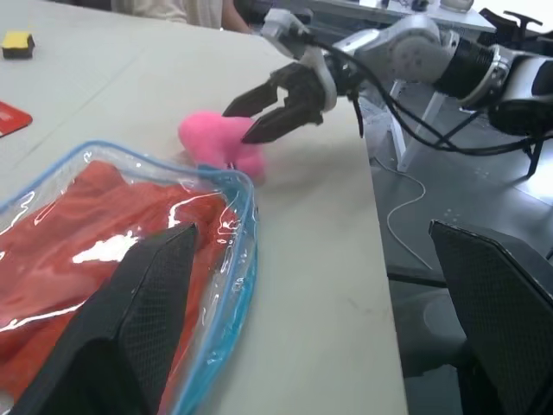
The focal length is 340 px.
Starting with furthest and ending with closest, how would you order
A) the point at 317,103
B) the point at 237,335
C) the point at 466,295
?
the point at 317,103 → the point at 237,335 → the point at 466,295

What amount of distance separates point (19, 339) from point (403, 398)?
247 mm

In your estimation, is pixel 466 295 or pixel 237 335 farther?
pixel 237 335

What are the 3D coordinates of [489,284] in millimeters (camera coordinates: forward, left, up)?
(74, -47, -16)

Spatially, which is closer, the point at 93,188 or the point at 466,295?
the point at 466,295

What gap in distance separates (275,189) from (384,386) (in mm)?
207

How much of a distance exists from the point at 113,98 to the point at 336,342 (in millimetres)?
433

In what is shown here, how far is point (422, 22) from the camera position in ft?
1.063

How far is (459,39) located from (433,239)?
13.10 inches

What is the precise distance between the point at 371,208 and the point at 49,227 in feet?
0.975

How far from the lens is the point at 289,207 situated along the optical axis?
0.346 m

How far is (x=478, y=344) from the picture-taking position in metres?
0.077

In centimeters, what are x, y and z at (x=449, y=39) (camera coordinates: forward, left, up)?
(33.8, -17.5, 17.3)

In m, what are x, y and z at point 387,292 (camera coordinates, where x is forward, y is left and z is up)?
(0.295, -0.097, -0.072)

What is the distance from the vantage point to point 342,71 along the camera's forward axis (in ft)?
1.115

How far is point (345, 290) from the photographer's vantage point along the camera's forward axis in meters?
0.290

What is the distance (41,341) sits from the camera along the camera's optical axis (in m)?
0.196

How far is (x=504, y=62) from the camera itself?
34.1cm

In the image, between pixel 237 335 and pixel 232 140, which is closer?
pixel 237 335

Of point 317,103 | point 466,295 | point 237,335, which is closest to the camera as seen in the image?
point 466,295

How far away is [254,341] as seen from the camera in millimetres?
241

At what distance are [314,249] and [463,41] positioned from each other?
0.855 ft

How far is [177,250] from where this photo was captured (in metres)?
0.082
